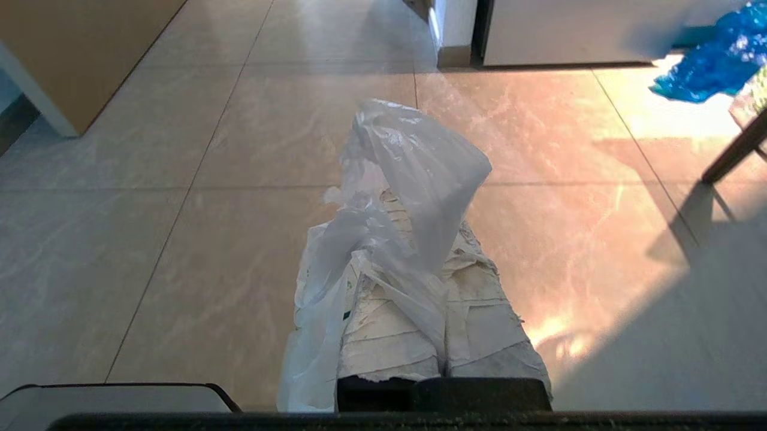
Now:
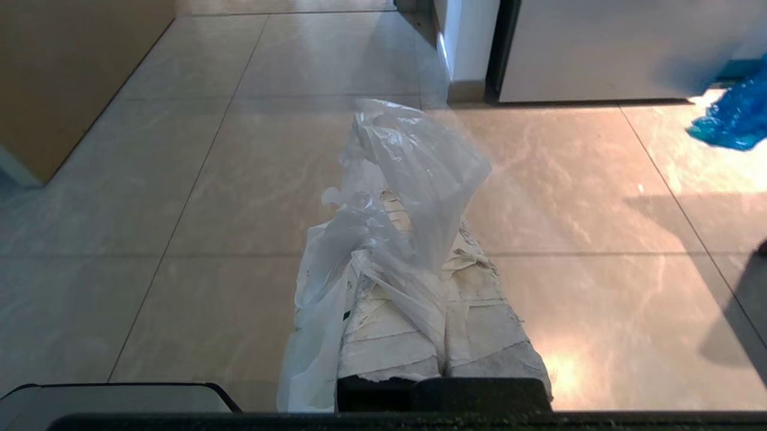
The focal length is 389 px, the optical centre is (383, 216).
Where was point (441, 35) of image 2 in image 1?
[432, 9]
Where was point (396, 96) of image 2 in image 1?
[392, 62]
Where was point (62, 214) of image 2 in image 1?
[98, 158]
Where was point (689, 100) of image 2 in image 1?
[652, 63]
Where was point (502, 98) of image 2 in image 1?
[486, 62]
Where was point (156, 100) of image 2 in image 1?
[175, 67]
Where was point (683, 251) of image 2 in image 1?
[639, 181]
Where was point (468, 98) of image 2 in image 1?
[456, 63]
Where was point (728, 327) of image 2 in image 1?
[672, 236]
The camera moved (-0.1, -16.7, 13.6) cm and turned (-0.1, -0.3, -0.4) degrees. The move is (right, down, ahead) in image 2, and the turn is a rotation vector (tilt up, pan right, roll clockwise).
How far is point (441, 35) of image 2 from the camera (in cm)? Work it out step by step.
Match in image 1: (432, 9)
Lens distortion: small
Corrected for the turn = (432, 9) rotated by (0.1, 0.3, 0.4) degrees = (436, 8)
Shift in y = 8 − 35 = -27 px
Pixels from centre = 8 − 216 = -208 px
Depth = (focal length × move down − pixels from centre × move ahead) / shift = (389 × (-16.7) − (-208) × 13.6) / (-27) = (-6496.3 − (-2828.8)) / (-27) = -3667.5 / (-27) = 135.8 cm
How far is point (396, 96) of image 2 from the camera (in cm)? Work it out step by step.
Match in image 1: (392, 62)
Lens distortion: small
Corrected for the turn = (392, 62) rotated by (0.1, 0.3, 0.4) degrees = (395, 61)
Shift in y = 61 − 96 = -35 px
Pixels from centre = 61 − 216 = -155 px
Depth = (focal length × move down − pixels from centre × move ahead) / shift = (389 × (-16.7) − (-155) × 13.6) / (-35) = (-6496.3 − (-2108)) / (-35) = -4388.3 / (-35) = 125.4 cm
